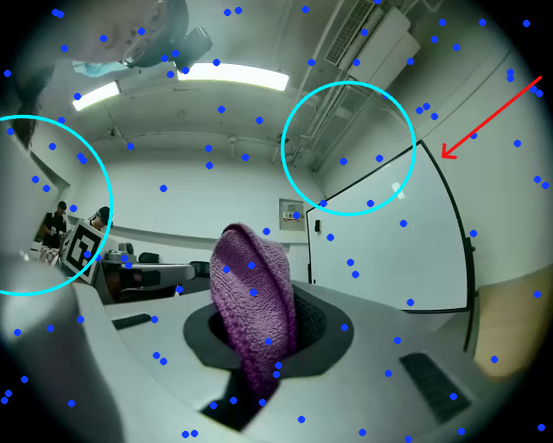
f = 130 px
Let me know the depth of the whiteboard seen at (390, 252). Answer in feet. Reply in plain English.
Somewhere near 2.0 feet.
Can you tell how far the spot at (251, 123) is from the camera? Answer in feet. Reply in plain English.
6.1 feet or so.
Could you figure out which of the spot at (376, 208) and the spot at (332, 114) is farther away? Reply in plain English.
The spot at (332, 114) lies farther out.
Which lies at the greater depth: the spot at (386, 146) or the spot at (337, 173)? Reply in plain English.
It would be the spot at (337, 173).
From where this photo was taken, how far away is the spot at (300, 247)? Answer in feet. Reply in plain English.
Approximately 6.8 feet.
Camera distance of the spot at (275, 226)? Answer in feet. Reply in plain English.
About 6.7 feet.
